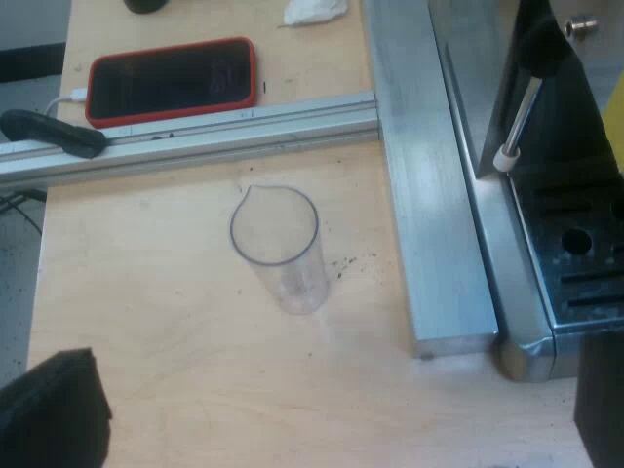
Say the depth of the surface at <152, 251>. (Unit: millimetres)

478 millimetres

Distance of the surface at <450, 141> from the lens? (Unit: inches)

17.0 inches

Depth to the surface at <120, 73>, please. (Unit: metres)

0.547 metres

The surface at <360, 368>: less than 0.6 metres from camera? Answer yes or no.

yes

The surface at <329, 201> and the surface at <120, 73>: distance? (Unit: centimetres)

23.6 centimetres

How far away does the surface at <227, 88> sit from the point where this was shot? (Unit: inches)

20.7 inches

